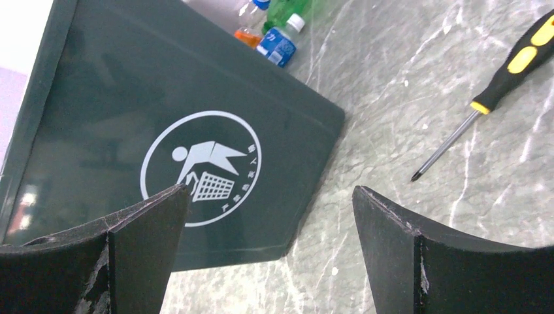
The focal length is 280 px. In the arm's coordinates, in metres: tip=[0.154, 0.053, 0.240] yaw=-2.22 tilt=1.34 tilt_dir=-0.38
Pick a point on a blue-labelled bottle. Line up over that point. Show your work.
Blue-labelled bottle: at (276, 47)
Going straight down, the gripper lands at: (444, 224)
Gap right in the picture: about -0.213 m
Gap up in the picture: about 0.335 m
Picture right, in the arm's axes = (cos(yaw), sin(yaw)) = (cos(-2.22), sin(-2.22)) = (-0.605, -0.797)
Picture up, in the arm's axes = (-sin(yaw), cos(yaw)) = (0.797, -0.605)
Move = gap right * picture right + gap up * picture up = -0.213 * (-0.605, -0.797) + 0.335 * (0.797, -0.605) = (0.396, -0.033) m
Target = tip + move = (0.154, 0.053) + (0.396, -0.033) = (0.550, 0.020) m
Length of the move = sqrt(0.396^2 + (-0.033)^2) = 0.397 m
Lined up to begin with (within 0.02 m)? 0.397 >= 0.02, so no
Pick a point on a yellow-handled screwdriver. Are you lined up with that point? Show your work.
Yellow-handled screwdriver: at (532, 52)
Going straight down, the gripper lands at: (444, 224)
Gap right in the picture: about 0.109 m
Gap up in the picture: about 0.138 m
Picture right, in the arm's axes = (cos(yaw), sin(yaw)) = (cos(-2.22), sin(-2.22)) = (-0.605, -0.797)
Picture up, in the arm's axes = (-sin(yaw), cos(yaw)) = (0.797, -0.605)
Move = gap right * picture right + gap up * picture up = 0.109 * (-0.605, -0.797) + 0.138 * (0.797, -0.605) = (0.044, -0.170) m
Target = tip + move = (0.154, 0.053) + (0.044, -0.170) = (0.198, -0.117) m
Length of the move = sqrt(0.044^2 + (-0.170)^2) = 0.176 m
Lined up (within 0.02 m)? 0.176 >= 0.02, so no
